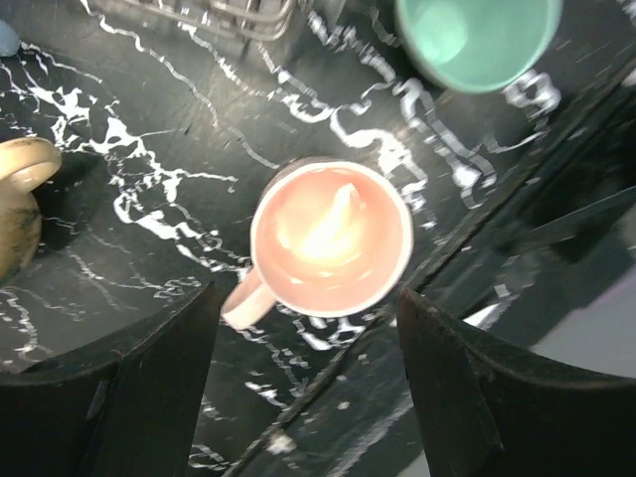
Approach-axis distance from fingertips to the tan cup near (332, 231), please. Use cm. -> 11.4 cm
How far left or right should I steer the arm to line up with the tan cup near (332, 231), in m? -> 0.017 m to the right
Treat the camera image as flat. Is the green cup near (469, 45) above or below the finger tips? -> above
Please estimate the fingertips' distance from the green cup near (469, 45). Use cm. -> 21.9 cm
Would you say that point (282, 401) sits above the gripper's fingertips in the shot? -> no
